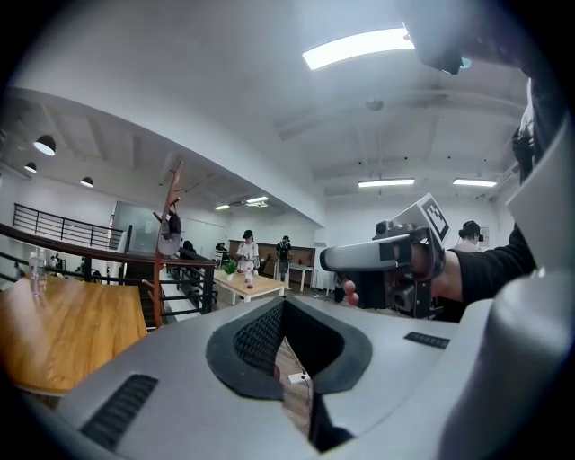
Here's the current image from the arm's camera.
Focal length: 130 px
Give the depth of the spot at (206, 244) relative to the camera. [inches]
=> 246.7 in from the camera.
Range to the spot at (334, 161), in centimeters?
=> About 291.0 cm.
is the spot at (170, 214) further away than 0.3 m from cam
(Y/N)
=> Y.
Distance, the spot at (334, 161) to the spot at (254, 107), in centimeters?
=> I'd say 206.8 cm.
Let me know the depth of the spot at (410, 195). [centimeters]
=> 308.8 cm.
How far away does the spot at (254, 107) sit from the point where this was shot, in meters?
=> Its depth is about 1.769 m.
